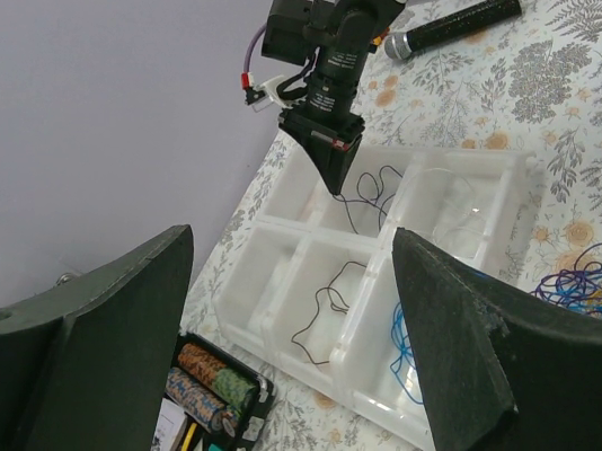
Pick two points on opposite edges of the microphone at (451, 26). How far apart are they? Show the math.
True size ≈ 22.6 cm
Edges: (385, 51), (518, 3)
Size in pixels = sqrt((518 - 385)^2 + (51 - 3)^2) = 141 px
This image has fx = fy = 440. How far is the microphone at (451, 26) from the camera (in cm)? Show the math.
Distance = focal length * true size / size in pixels = 440 * 22.6 / 141 = 70.5 cm
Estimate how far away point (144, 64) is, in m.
0.752
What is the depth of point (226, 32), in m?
0.855
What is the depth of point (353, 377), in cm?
49.2
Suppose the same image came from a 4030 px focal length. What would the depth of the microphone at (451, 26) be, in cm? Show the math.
Distance = focal length * true size / size in pixels = 4030 * 22.6 / 141 = 645.9 cm
